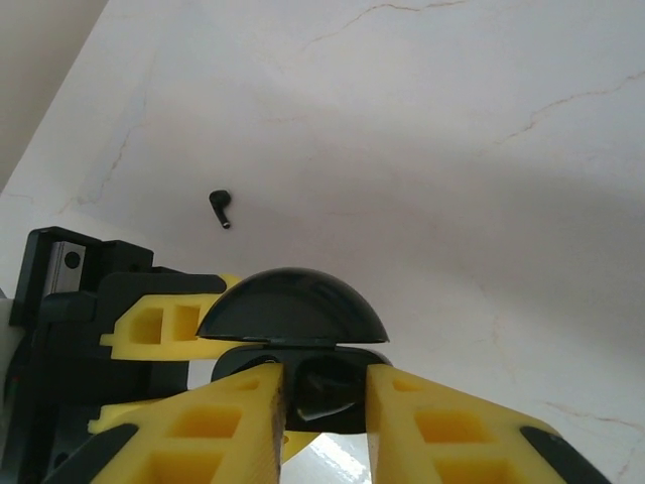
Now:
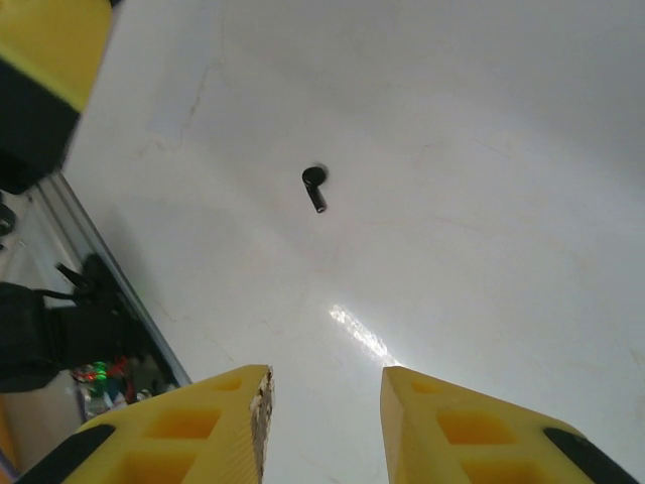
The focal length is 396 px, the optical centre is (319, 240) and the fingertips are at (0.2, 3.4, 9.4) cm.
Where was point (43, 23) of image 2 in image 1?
out of view
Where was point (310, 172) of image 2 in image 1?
[216, 194]
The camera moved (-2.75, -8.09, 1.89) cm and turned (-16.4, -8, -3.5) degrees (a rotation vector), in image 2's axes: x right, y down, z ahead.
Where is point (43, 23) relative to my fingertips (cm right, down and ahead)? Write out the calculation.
In image 1: out of view, so can't triangulate
Depth by eye ≈ 12.0 cm
Right of the camera = (x − centre x) × depth / focal length = (43 − 319) × 12.0 / 396 = -8.4 cm
Down from the camera = (y − centre y) × depth / focal length = (23 − 240) × 12.0 / 396 = -6.6 cm
Offset = (right, down, depth) − fingertips = (-8.4, -6.6, 12.0) − (0.2, 3.4, 9.4) = (-8.6, -10.0, 2.6) cm
Between the fingers? no
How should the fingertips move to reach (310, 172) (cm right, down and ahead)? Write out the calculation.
In image 1: (216, 194)
Lens distortion: small
Corrected for the turn = (216, 194) rotated by (16.4, 8, 3.5) degrees = (275, 70)
Shift in y = 70 − 172 = -102 px
Pixels from centre = 70 − 240 = -170 px
Depth = (focal length × move down − pixels from centre × move ahead) / shift = (396 × (-8.09) − (-170) × 1.89) / (-102) = (-3203.64 − (-321.3)) / (-102) = -2882.34 / (-102) = 28.3 cm
Right of the camera = (x − centre x) × depth / focal length = (310 − 319) × 28.3 / 396 = -0.6 cm
Down from the camera = (y − centre y) × depth / focal length = (172 − 240) × 28.3 / 396 = -4.9 cm
Offset = (right, down, depth) − fingertips = (-0.6, -4.9, 28.3) − (0.2, 3.4, 9.4) = (-0.8, -8.3, 18.9) cm
Between the fingers? no
